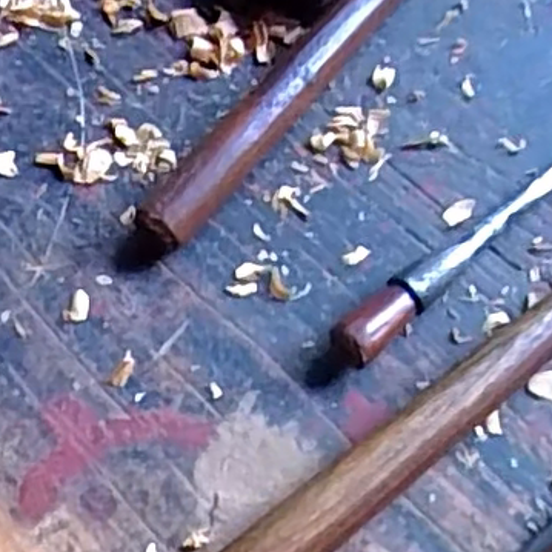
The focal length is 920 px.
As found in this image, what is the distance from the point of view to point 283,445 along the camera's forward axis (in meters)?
0.257

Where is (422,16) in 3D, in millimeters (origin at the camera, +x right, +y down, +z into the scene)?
(50, -90, 326)

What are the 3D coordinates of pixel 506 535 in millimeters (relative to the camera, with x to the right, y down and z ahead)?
(61, 69, 253)

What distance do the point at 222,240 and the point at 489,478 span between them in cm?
10.2

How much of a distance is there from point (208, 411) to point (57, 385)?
0.044 meters

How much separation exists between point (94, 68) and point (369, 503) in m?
0.169

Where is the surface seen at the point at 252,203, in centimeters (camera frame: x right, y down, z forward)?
(-0.7, -2.3, 28.9)

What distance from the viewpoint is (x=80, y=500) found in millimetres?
246

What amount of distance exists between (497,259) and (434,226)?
0.069 feet

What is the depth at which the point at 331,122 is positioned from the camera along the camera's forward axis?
11.95 inches

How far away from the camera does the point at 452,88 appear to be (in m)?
0.313

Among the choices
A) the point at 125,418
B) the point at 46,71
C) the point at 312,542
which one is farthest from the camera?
the point at 46,71

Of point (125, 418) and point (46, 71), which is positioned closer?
point (125, 418)

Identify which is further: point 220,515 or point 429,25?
point 429,25

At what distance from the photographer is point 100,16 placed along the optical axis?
0.318 meters

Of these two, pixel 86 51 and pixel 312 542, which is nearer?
pixel 312 542

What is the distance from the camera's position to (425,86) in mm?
313

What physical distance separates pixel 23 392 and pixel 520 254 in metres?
0.154

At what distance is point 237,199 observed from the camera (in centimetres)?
28.8

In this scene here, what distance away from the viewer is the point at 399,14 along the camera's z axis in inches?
12.79

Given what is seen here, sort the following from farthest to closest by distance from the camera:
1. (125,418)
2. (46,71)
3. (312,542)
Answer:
(46,71)
(125,418)
(312,542)

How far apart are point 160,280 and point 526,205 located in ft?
0.376

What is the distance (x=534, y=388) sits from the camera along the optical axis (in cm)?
27.1
